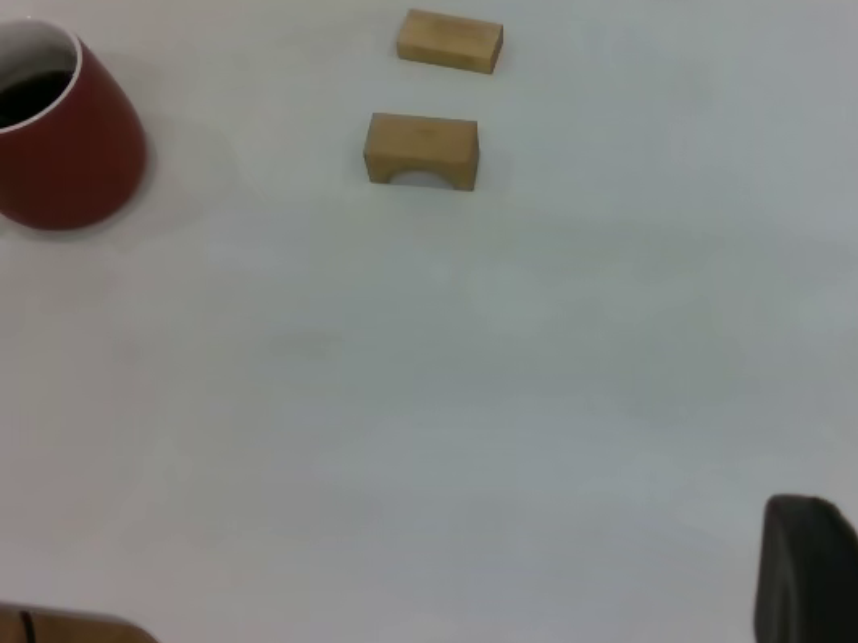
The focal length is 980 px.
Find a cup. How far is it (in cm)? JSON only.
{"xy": [63, 124], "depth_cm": 50.8}
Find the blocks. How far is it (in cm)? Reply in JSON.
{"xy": [421, 149], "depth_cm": 56.2}
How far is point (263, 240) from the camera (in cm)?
57.6
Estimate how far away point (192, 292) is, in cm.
55.9
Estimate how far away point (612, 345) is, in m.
0.54
